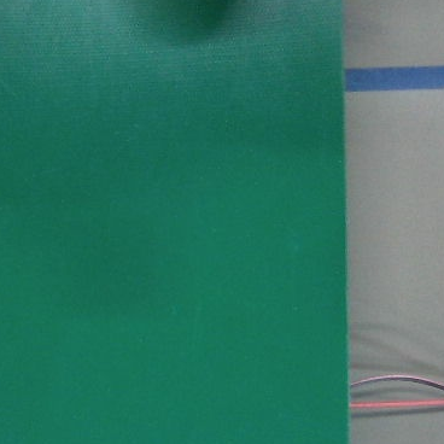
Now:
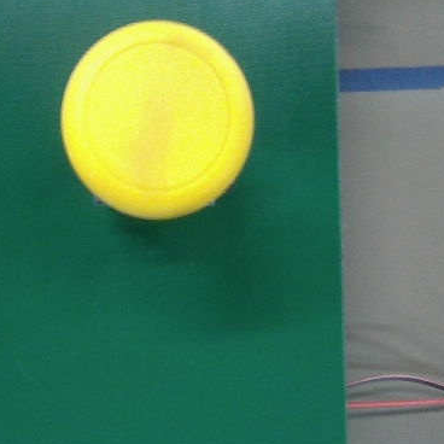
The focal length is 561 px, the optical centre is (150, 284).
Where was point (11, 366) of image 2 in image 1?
[14, 363]
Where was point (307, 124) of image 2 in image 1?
[311, 123]
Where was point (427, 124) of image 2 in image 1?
[431, 125]
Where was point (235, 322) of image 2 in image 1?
[239, 321]
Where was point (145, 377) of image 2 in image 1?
[148, 375]
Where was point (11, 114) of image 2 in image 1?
[15, 110]
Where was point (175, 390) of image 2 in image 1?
[178, 388]
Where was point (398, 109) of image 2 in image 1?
[402, 109]
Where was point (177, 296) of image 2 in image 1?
[181, 294]
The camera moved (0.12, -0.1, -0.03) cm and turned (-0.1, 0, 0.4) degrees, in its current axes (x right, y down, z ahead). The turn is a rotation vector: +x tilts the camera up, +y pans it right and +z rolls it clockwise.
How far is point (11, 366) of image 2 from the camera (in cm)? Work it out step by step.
Same point in image 1: (14, 363)
Lens distortion: small
Corrected for the turn = (14, 363) rotated by (0.1, 0, -0.4) degrees = (15, 363)
Parallax in x = 15 - 11 = 4 px, too small to triangulate
Depth by eye ≈ 18.6 cm
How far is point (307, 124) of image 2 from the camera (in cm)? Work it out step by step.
Same point in image 1: (311, 123)
Lens distortion: small
Corrected for the turn = (311, 123) rotated by (0.1, 0, -0.4) degrees = (310, 121)
Parallax in x = 310 - 307 = 3 px, too small to triangulate
Depth by eye ≈ 17.9 cm
